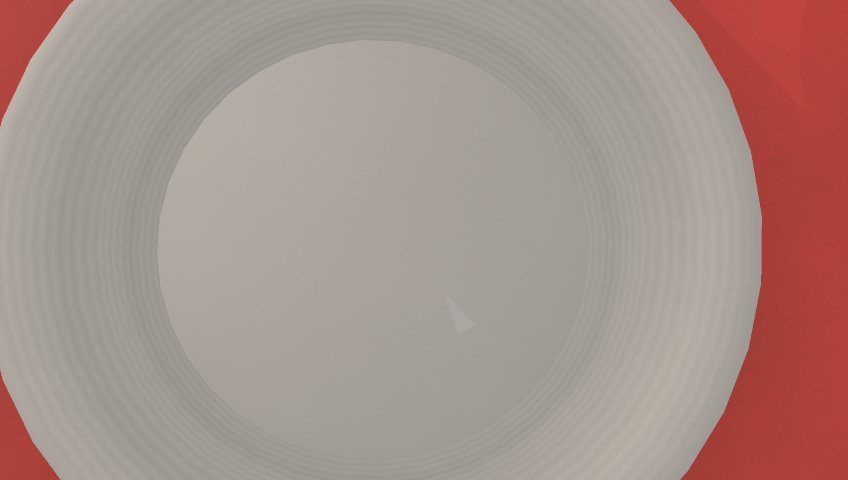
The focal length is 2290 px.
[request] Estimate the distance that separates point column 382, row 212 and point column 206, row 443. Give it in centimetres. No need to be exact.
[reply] 6 centimeters
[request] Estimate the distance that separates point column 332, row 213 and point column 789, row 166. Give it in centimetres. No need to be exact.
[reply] 10 centimeters
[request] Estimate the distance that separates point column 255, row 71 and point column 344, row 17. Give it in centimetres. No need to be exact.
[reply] 2 centimeters
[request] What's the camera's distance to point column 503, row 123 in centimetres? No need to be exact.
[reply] 48 centimeters
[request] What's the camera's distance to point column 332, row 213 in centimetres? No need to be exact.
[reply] 48 centimeters
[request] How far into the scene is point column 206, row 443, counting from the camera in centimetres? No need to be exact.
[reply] 46 centimeters
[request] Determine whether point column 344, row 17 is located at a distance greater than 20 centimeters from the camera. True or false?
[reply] True
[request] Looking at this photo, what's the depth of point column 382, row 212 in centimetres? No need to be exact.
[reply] 48 centimeters
